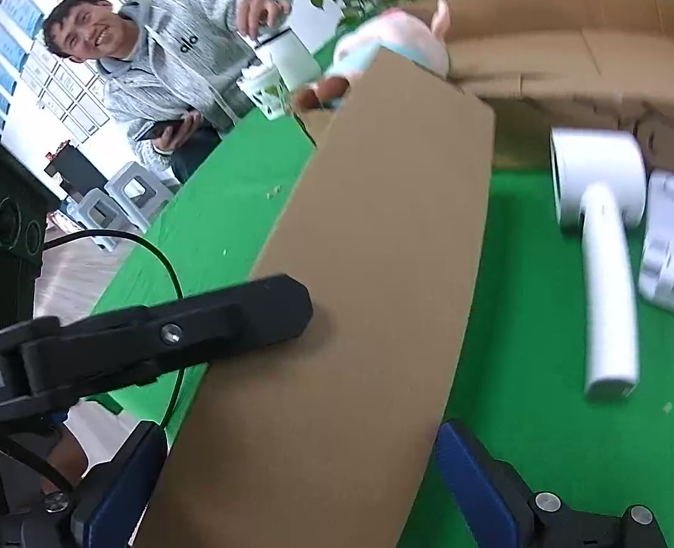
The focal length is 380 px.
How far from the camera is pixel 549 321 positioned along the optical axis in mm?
190

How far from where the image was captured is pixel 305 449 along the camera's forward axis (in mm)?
111

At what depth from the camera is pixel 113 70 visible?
2.965 ft

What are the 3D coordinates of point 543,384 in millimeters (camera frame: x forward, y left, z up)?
(171, -111, -55)

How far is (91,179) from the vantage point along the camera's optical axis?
324.6 cm

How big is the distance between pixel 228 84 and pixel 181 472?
1109mm

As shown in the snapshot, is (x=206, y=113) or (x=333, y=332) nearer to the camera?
(x=333, y=332)

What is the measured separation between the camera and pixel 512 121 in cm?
24.7

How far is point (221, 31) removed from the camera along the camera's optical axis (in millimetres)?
905

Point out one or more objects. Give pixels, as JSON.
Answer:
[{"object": "hair dryer", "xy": [603, 237]}]

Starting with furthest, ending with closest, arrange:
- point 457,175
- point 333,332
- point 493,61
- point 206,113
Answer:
point 206,113
point 493,61
point 457,175
point 333,332

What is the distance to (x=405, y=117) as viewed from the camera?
17.9cm

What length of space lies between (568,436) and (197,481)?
0.170m

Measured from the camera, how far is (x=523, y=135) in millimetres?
252

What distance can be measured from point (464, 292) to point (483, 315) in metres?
0.072

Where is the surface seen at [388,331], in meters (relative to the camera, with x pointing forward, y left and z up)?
(0.133, -0.018, -0.020)

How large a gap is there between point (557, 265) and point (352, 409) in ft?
0.553

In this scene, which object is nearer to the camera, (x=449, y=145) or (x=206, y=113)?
(x=449, y=145)
